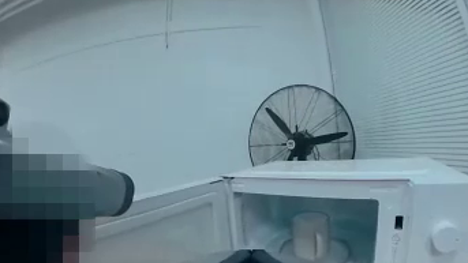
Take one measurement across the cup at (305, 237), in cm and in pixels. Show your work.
Physical span ≈ 7.8 cm
Endpoints: (292, 237), (329, 237)
Span in the image = 329 - 292 = 37 px
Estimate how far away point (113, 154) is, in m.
1.633
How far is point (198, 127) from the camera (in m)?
1.678
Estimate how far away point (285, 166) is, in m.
0.490
